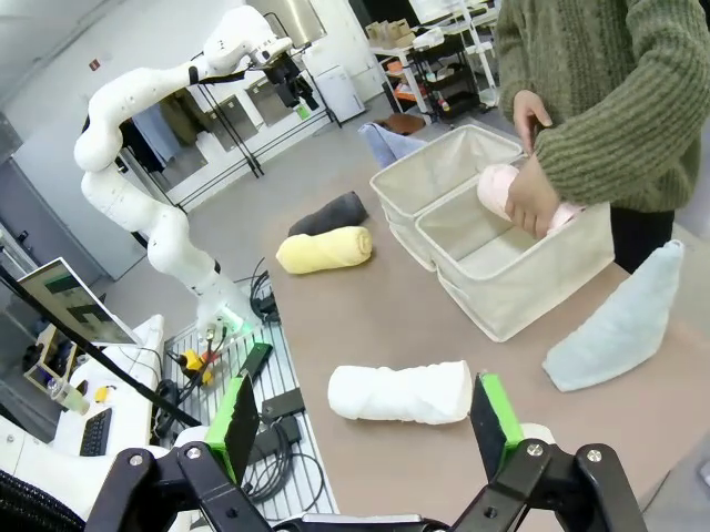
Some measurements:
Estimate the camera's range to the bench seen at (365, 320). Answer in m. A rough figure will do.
0.78 meters
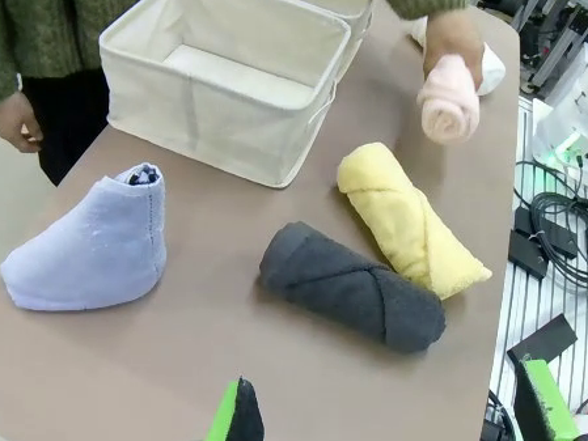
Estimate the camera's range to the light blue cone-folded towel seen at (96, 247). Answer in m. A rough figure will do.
0.40 meters
